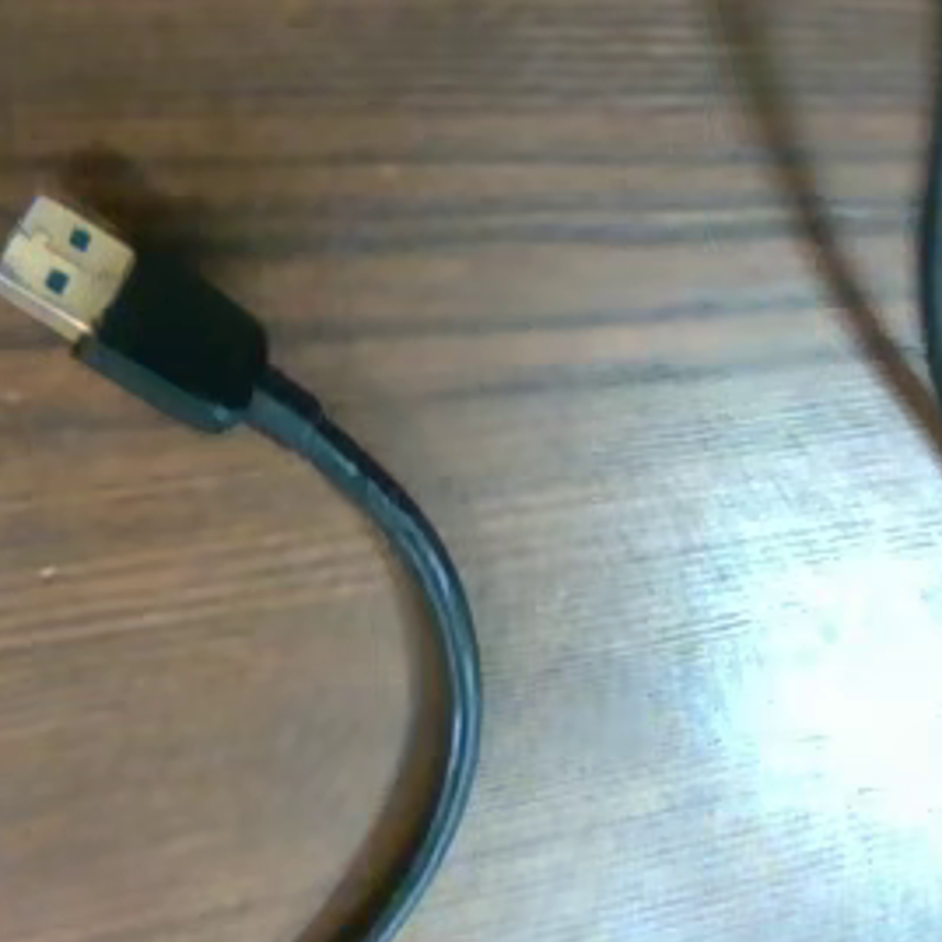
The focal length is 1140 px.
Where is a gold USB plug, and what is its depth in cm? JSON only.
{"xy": [64, 264], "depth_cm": 12.9}
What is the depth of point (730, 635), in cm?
17.2
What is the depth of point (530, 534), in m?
0.159
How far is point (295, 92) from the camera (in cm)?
13.9
